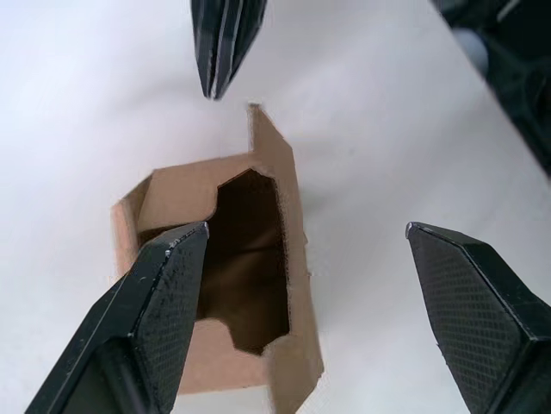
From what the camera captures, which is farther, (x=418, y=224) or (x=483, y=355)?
(x=418, y=224)

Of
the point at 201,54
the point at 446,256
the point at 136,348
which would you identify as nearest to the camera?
the point at 136,348

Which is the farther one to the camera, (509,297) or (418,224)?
(418,224)

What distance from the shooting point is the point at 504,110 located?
0.260 metres

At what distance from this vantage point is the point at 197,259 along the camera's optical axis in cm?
9.1

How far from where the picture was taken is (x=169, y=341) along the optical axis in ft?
0.227

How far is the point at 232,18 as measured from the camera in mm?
143

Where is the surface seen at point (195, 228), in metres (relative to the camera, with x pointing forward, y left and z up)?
(0.090, 0.021, -0.006)

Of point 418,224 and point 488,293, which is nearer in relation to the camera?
point 488,293

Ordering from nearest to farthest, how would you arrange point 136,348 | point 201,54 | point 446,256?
1. point 136,348
2. point 446,256
3. point 201,54

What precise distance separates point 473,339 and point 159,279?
0.212 ft

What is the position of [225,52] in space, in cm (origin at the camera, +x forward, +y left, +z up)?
(14.7, 2.2, 6.6)

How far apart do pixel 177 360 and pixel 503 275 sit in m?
0.070

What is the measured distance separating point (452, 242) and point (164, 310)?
0.065 meters

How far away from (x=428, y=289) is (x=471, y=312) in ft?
0.070

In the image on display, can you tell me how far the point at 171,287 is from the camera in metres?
0.071

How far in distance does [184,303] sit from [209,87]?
4.22 inches

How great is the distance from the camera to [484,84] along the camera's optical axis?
26.1 cm

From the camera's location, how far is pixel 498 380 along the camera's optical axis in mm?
63

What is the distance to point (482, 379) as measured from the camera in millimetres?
67

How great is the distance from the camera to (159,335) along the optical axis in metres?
0.065

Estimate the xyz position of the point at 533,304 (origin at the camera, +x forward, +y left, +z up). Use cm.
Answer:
(6.0, -4.6, -1.8)
